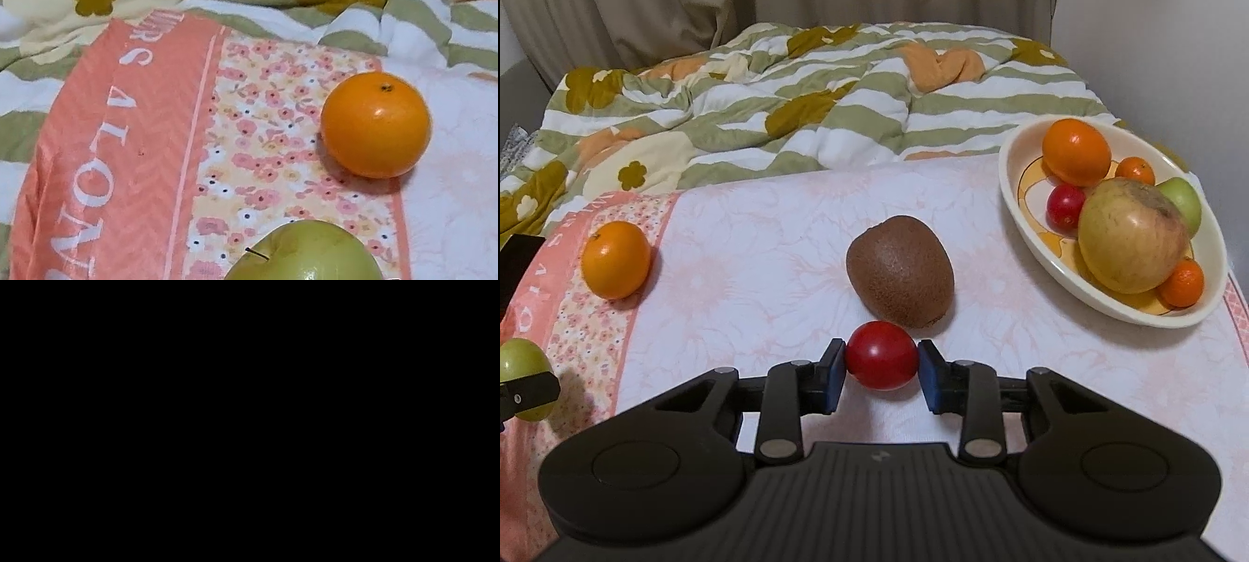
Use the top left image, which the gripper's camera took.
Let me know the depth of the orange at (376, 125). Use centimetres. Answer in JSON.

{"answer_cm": 21.3}

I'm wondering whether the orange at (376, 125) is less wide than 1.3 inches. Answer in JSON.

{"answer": false}

